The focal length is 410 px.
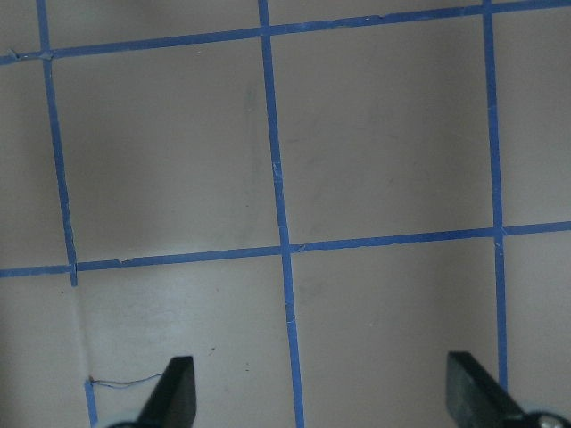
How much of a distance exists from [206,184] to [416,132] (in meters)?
0.24

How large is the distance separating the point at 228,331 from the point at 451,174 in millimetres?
307

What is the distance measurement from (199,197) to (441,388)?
35.6 centimetres

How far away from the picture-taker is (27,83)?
1.509ft

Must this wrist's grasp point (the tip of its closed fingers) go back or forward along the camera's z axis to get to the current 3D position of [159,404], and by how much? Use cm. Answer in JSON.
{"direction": "back", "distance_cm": 4.7}

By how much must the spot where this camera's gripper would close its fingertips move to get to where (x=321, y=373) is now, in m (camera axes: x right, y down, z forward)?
(0.028, 0.128, 0.324)

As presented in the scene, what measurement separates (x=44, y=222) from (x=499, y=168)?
0.52m

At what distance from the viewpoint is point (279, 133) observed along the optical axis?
1.502ft

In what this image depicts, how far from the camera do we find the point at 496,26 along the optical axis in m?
0.44

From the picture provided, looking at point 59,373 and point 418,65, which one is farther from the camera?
point 59,373

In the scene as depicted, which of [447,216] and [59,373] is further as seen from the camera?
[59,373]

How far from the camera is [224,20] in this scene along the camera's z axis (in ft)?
1.47

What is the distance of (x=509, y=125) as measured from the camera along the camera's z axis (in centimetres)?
45.0

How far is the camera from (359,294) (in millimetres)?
473

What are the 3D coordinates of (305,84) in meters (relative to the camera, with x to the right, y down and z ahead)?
(0.020, -0.141, 0.452)

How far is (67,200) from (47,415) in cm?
26.4

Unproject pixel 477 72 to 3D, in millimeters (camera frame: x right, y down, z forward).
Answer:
(205, -152, 446)

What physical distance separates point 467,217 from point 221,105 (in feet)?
0.98

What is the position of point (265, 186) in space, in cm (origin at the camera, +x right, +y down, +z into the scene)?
(-2.5, -3.1, 46.4)

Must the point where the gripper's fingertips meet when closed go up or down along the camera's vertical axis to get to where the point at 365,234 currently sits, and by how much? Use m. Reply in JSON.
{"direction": "up", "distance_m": 0.035}

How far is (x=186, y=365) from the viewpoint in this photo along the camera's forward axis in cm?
13.8

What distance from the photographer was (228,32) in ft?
1.47

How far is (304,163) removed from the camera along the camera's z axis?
0.46 metres

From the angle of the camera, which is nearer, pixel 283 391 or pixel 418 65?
pixel 418 65

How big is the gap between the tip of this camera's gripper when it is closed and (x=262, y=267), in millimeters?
316
